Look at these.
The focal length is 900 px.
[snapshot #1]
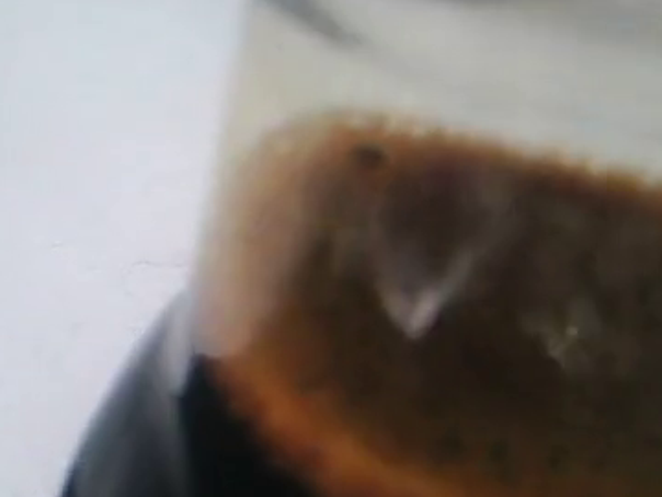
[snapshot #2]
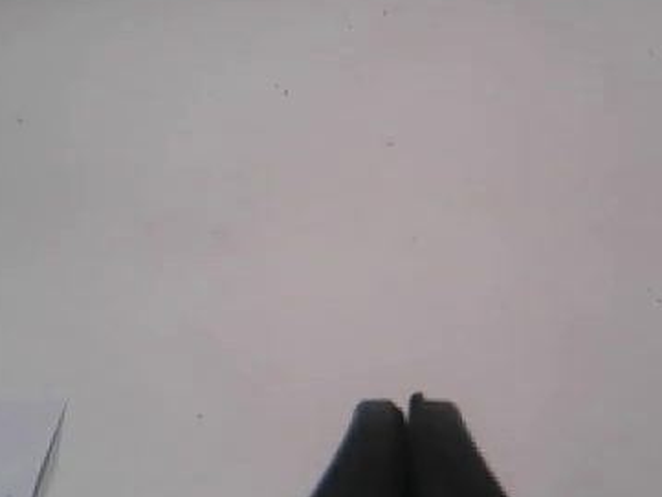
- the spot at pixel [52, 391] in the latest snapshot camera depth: 290mm
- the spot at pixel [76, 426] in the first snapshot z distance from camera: 279mm
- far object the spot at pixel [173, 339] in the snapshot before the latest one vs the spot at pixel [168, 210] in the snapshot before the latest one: the spot at pixel [168, 210] in the snapshot before the latest one
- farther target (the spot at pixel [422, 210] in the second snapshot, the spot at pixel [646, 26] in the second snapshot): the spot at pixel [646, 26] in the second snapshot
